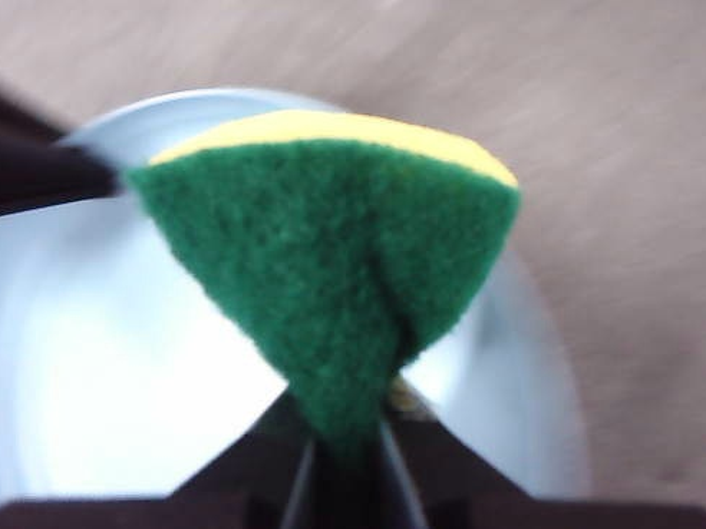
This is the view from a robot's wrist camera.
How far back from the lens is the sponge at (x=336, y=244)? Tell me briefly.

3.7 inches or so.

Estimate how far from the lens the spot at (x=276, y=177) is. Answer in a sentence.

The camera is 3.6 inches from the spot at (x=276, y=177).

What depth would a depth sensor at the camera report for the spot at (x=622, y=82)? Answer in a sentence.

The camera is 15.2 inches from the spot at (x=622, y=82).

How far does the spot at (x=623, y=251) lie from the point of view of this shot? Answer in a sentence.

The camera is 13.4 inches from the spot at (x=623, y=251).

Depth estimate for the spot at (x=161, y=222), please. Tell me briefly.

Depth: 3.8 inches.

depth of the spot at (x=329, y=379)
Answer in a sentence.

It's about 3.9 inches away.

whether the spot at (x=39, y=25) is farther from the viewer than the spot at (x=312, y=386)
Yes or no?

yes

